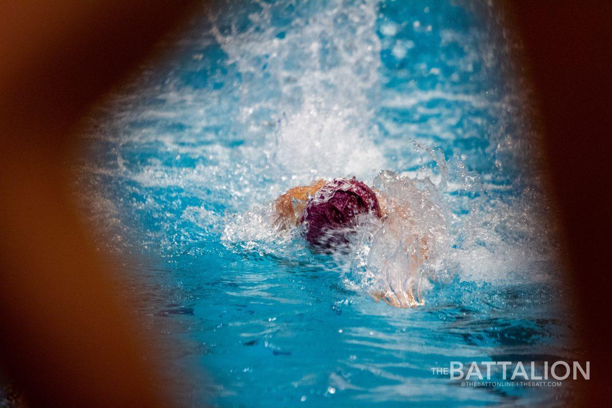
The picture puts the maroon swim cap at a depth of 1.25 m.
